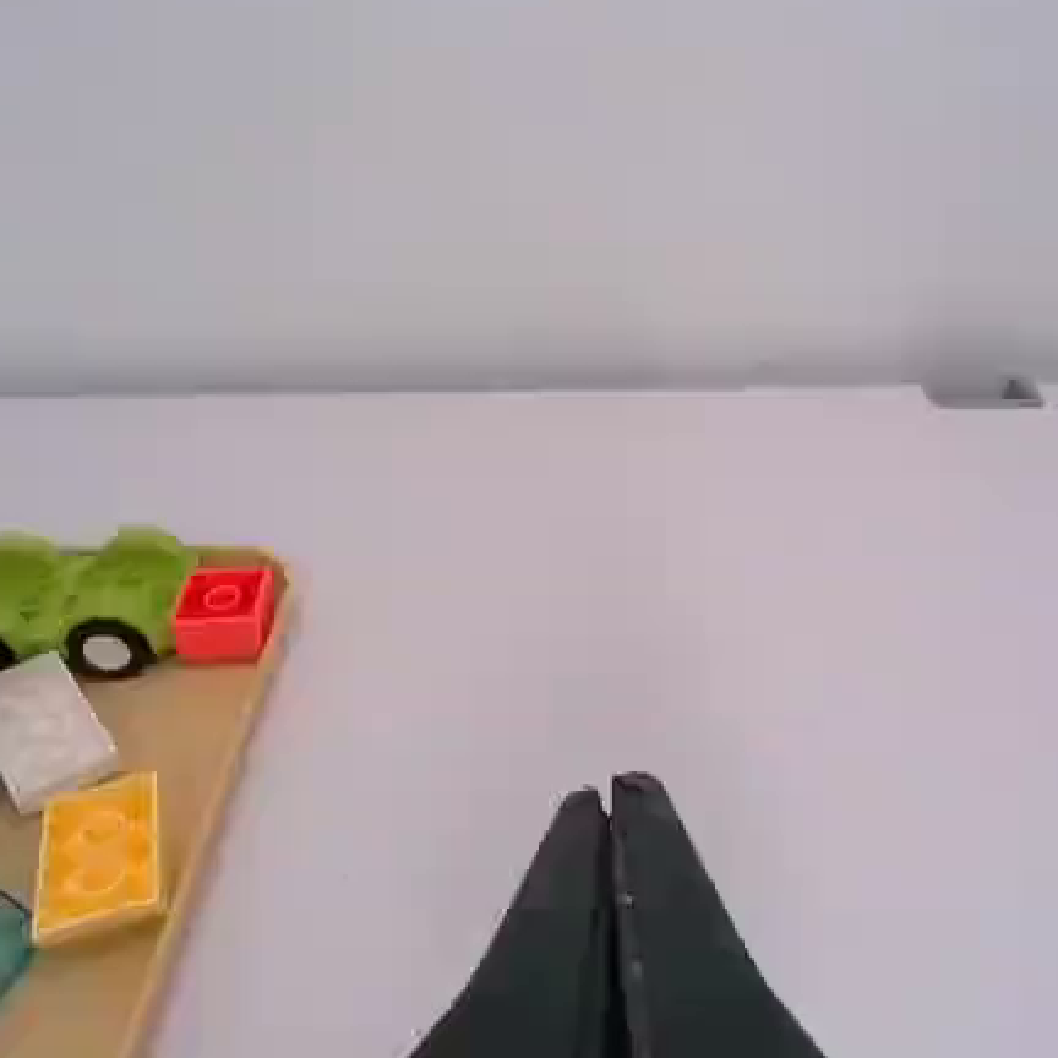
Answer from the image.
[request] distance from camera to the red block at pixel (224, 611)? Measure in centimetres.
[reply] 36.4 centimetres or so.
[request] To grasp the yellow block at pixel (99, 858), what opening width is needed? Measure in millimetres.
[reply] 33 millimetres wide.
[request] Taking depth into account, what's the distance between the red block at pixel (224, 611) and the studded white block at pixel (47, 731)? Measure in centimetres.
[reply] The distance is about 7.0 centimetres.
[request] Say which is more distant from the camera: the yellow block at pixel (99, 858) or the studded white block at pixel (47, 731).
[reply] That would be the studded white block.
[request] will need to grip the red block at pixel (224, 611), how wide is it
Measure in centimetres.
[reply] 3.6 centimetres wide.
